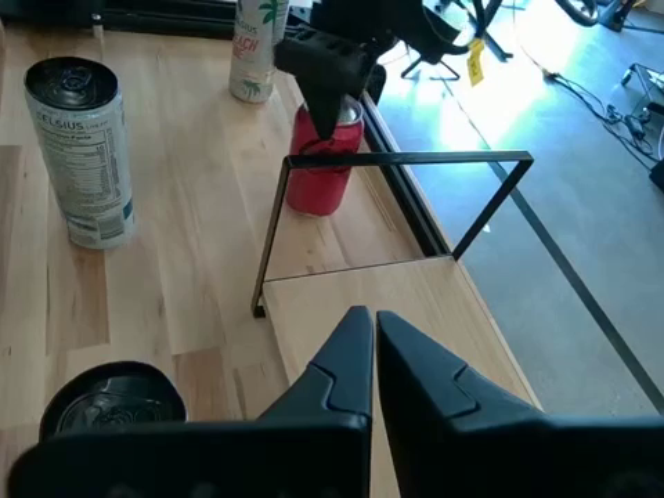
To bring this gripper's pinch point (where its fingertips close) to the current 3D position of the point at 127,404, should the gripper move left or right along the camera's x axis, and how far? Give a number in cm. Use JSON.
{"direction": "left", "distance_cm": 9.8}

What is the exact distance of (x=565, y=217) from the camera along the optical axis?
2.11m

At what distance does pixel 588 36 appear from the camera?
369.0cm

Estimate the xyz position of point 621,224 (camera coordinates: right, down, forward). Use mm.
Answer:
(1440, -121, 2195)

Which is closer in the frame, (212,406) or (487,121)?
(212,406)

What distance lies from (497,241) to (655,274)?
82.2 cm

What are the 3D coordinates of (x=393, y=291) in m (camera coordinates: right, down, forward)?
(0.056, 0.038, 0.405)

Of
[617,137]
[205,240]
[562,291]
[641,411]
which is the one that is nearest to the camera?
[205,240]

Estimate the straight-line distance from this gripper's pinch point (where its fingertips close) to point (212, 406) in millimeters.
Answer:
281

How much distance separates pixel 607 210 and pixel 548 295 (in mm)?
815

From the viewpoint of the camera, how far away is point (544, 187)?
87.05 inches

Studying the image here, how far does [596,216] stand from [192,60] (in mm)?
2175

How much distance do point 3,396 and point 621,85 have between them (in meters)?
4.01

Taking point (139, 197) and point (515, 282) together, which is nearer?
point (139, 197)

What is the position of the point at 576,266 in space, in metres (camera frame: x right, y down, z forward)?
(1.051, 0.074, 1.910)

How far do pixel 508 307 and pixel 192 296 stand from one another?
1.49 meters

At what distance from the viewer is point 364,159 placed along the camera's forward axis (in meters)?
0.29

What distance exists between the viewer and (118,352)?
35.3cm

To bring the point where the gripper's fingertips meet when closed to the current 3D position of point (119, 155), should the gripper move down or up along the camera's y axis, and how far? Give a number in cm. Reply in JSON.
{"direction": "up", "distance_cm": 8.8}

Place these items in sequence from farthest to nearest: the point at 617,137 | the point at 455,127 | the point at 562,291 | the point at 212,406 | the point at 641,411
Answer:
1. the point at 617,137
2. the point at 455,127
3. the point at 562,291
4. the point at 641,411
5. the point at 212,406

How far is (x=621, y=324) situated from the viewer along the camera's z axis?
1.77m

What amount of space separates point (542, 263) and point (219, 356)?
178.4 cm

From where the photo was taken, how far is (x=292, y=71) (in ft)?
1.03

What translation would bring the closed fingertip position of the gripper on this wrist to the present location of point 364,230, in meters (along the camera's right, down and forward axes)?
(0.024, -0.040, 0.397)

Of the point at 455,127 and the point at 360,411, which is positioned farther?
the point at 455,127

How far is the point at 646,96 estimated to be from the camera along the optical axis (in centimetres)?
303.7

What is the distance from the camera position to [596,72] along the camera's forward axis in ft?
10.77
